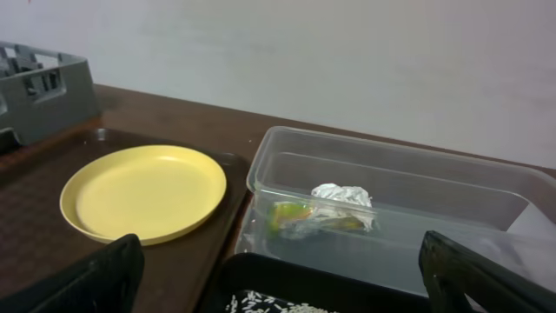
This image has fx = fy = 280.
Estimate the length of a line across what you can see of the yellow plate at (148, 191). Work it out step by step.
Actual span ≈ 18.2 cm
Edge pixels: (61, 195), (223, 195)
Apparent span = 223 − 61 = 162 px
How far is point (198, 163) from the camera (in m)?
0.42
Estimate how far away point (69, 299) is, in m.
0.06
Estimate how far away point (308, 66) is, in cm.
56.4
